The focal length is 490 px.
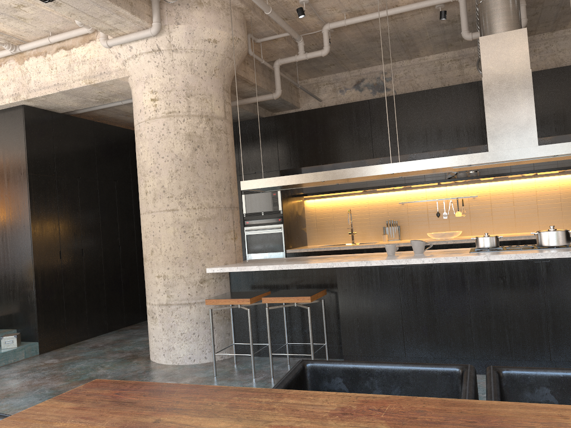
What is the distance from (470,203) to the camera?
749 cm

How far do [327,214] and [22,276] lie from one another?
460cm

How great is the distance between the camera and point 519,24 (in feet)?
13.7

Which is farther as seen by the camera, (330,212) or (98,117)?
(330,212)

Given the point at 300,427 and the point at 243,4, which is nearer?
the point at 300,427

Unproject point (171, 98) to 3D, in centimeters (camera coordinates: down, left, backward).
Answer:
(-117, 116, -501)

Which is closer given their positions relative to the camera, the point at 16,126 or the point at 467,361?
the point at 467,361

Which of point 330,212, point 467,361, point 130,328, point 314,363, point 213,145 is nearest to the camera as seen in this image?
point 314,363

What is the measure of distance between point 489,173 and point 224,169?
4.28 meters

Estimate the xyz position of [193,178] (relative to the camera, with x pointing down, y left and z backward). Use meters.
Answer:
(-0.36, 0.93, -5.01)

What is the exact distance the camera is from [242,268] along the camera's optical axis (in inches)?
186

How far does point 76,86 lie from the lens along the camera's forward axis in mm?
5492

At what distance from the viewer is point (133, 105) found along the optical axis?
5327 millimetres

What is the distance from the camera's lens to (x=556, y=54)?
7065mm

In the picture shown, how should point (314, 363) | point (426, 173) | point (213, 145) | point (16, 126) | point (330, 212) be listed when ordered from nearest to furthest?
point (314, 363)
point (426, 173)
point (213, 145)
point (16, 126)
point (330, 212)

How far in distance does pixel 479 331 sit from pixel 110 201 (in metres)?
5.38

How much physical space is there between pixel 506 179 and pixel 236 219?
431 centimetres

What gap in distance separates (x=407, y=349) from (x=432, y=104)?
380 cm

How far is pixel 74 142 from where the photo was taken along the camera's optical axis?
6.68 meters

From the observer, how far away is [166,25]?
481 centimetres

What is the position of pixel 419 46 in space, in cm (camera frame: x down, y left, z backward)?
(-246, -197, -727)

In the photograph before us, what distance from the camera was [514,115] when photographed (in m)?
4.10

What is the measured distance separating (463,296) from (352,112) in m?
3.83
